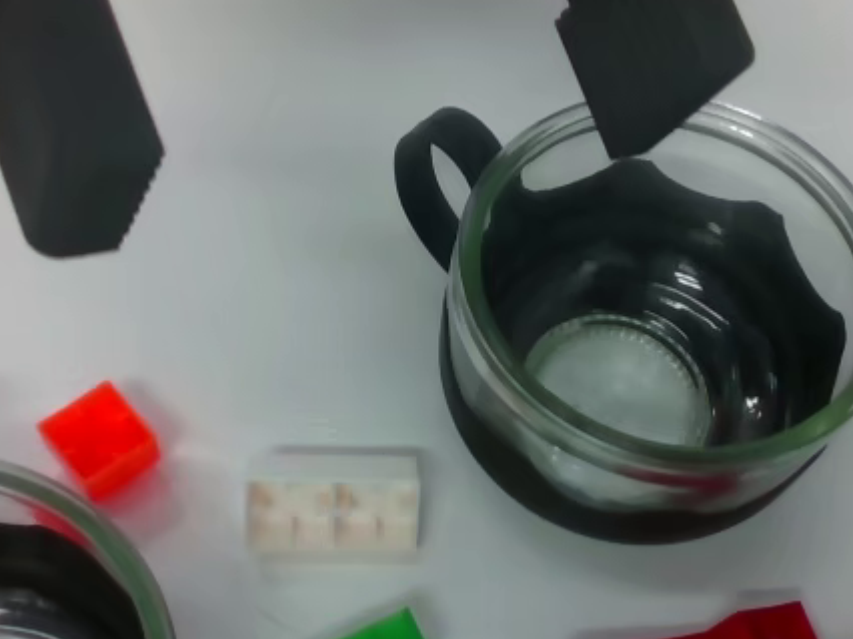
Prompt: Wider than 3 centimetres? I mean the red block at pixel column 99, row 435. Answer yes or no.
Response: no

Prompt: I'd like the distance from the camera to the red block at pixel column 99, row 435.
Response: 226 millimetres

